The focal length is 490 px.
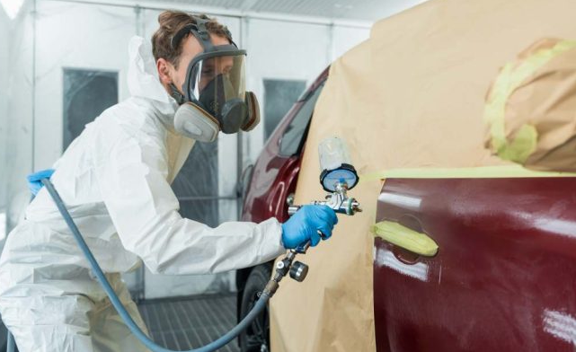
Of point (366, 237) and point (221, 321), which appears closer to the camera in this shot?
point (366, 237)

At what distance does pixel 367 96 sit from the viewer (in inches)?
61.5

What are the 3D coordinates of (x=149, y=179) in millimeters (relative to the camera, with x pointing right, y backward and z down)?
(-396, -1426, 9)

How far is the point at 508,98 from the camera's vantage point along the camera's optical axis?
23.6 inches

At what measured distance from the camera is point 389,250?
4.46 ft

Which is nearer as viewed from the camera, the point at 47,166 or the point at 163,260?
the point at 163,260

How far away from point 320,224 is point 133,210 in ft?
1.74

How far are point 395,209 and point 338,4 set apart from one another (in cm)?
390

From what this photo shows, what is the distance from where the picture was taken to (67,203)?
1758mm

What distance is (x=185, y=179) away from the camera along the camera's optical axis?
4.89 m

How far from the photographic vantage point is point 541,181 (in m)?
0.90

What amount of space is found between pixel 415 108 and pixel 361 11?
4092mm

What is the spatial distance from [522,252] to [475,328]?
8.6 inches

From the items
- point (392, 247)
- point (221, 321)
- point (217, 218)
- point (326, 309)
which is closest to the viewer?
point (392, 247)

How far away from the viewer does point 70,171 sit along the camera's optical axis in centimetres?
177

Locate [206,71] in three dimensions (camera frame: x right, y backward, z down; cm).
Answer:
(-28, -169, -36)

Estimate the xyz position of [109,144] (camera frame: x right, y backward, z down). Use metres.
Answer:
(-0.57, -1.60, -0.10)

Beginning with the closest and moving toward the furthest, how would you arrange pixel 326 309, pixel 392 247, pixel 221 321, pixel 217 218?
pixel 392 247 → pixel 326 309 → pixel 221 321 → pixel 217 218

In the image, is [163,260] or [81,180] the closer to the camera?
[163,260]

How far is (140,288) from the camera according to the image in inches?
188

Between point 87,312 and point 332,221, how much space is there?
3.62ft

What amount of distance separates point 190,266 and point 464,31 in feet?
3.10

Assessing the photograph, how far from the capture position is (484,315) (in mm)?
1019
